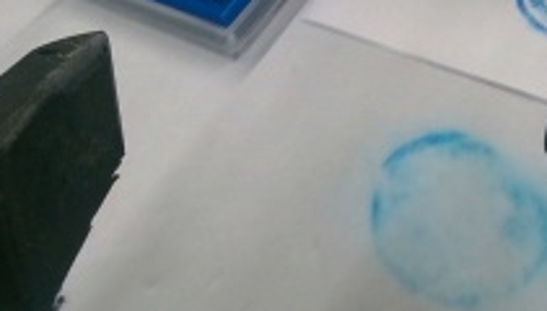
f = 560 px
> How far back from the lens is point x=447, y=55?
17.4cm.
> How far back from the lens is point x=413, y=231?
14.8cm.
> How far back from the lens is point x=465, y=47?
17.4cm.
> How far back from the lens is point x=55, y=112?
8.2cm.
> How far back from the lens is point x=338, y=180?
16.0cm.
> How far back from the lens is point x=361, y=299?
14.2cm.
